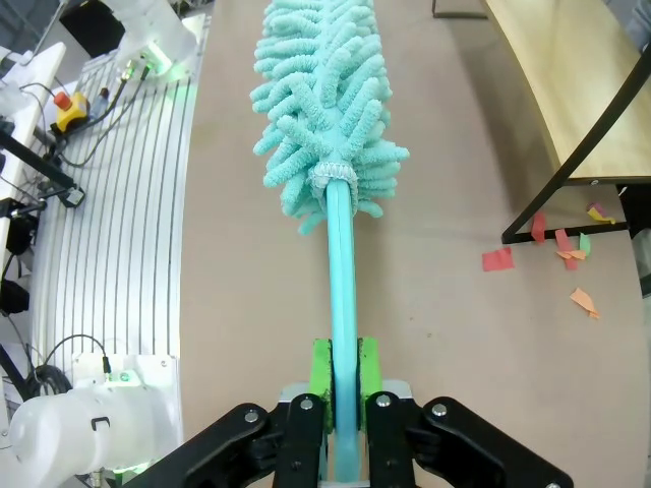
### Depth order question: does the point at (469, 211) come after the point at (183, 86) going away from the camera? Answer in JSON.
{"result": false}

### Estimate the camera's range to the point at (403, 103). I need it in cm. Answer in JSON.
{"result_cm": 46.6}

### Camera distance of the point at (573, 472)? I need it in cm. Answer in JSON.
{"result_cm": 30.7}

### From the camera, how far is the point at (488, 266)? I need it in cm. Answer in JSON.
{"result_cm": 39.2}

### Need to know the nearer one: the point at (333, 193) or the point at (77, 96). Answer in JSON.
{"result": "point at (333, 193)"}

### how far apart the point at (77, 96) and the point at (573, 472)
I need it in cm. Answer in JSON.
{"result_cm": 118.9}

